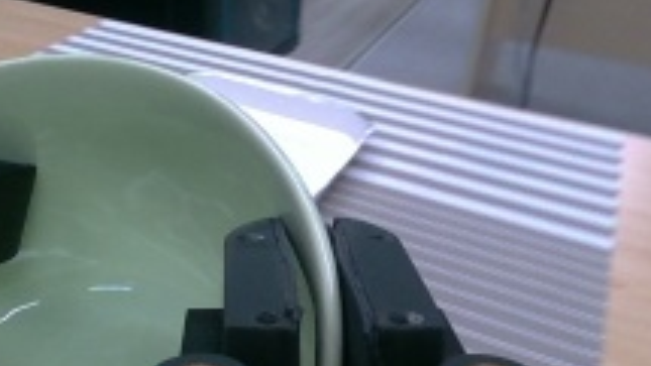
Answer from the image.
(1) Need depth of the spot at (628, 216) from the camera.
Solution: About 403 mm
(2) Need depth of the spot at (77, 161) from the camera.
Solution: About 128 mm
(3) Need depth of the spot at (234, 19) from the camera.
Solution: About 1816 mm
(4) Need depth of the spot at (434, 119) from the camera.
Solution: About 490 mm
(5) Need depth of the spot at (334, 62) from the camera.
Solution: About 2274 mm
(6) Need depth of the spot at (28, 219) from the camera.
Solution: About 137 mm
